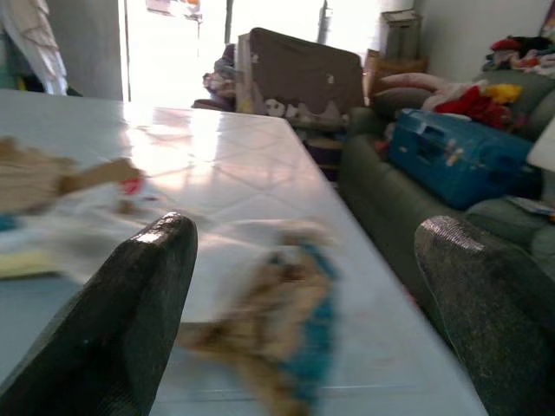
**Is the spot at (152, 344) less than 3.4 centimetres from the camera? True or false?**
False.

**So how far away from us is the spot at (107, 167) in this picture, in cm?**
Looks like 34.9 centimetres.

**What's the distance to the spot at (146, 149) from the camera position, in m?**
I'd say 0.528 metres.

